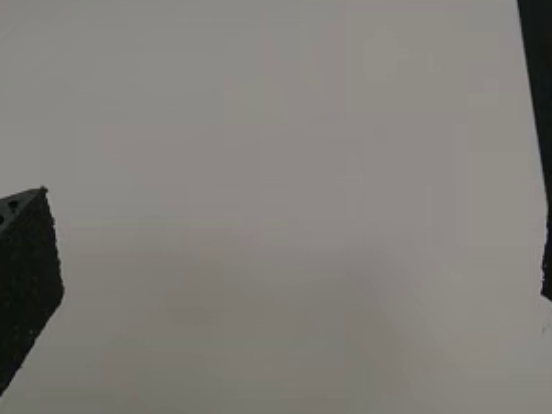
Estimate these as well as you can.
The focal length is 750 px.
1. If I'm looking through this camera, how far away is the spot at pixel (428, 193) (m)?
0.352m
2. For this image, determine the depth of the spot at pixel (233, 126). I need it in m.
0.391m
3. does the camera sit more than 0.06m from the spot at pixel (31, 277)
yes
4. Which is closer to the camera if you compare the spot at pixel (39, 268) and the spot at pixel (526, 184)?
the spot at pixel (39, 268)
